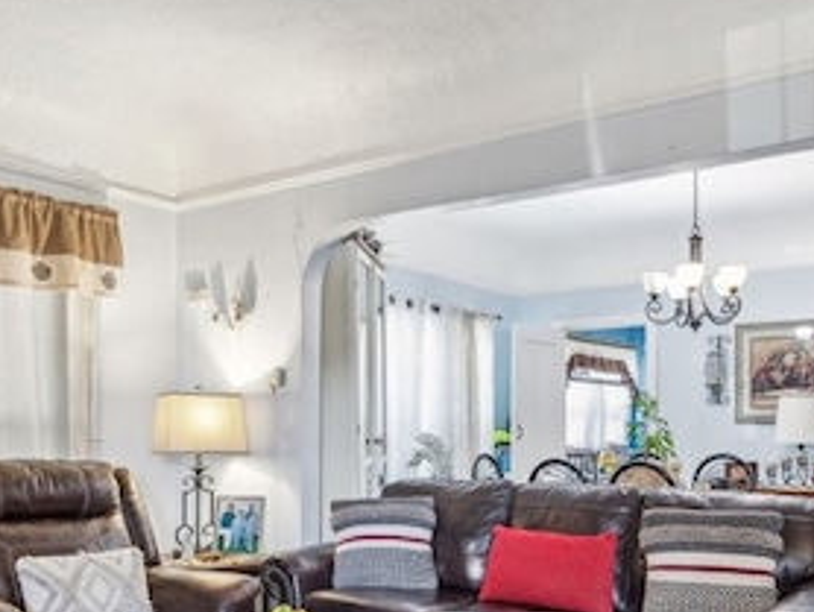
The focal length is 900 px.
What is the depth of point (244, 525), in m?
4.63
